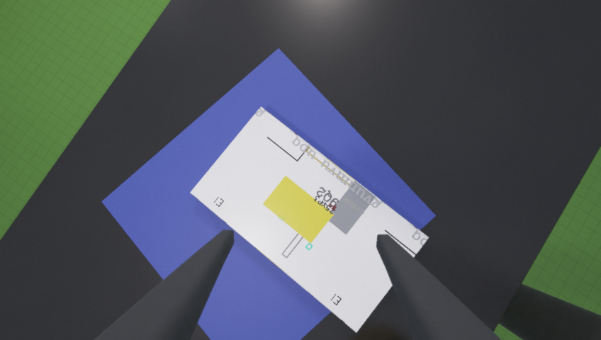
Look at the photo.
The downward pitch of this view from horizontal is 84°.
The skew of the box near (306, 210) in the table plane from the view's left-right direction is 39°.
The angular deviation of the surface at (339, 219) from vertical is 90°.
